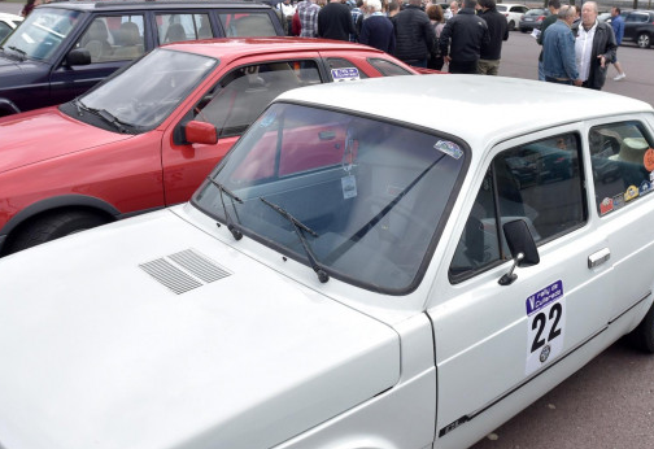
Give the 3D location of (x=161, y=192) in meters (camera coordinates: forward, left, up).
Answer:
(4.34, 1.13, 0.22)

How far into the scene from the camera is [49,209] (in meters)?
3.95

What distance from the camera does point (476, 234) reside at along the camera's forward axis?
256cm

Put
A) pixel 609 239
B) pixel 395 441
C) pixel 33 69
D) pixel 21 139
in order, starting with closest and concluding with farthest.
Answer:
pixel 395 441 → pixel 609 239 → pixel 21 139 → pixel 33 69

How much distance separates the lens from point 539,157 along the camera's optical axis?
2.91 m

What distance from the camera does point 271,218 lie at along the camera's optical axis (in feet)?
9.22

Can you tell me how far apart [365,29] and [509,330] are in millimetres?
7955

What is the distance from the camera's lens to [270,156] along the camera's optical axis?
315 centimetres

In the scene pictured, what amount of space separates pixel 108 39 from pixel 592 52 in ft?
21.1

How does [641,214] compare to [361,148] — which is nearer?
[361,148]

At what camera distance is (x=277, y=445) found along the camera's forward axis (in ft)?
6.26

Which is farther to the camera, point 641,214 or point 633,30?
point 633,30

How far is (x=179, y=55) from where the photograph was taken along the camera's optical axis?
4.91 meters

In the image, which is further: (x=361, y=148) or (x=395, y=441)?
(x=361, y=148)

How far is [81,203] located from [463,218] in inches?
102

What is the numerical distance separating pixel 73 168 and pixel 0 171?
1.38ft

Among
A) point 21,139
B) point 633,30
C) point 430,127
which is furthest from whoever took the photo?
point 633,30

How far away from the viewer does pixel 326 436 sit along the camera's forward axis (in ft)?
6.69

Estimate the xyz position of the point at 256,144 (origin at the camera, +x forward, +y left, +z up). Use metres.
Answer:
(3.21, 0.36, 0.40)

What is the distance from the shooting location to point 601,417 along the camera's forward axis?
3.60m

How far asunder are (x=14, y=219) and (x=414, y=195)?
252 centimetres

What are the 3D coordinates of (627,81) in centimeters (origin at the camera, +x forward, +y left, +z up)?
(1637, -737, 354)

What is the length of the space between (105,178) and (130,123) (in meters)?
0.52
